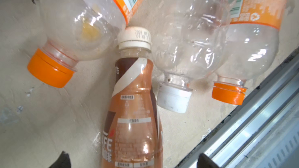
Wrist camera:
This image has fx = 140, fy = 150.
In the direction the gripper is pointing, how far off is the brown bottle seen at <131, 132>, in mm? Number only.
18
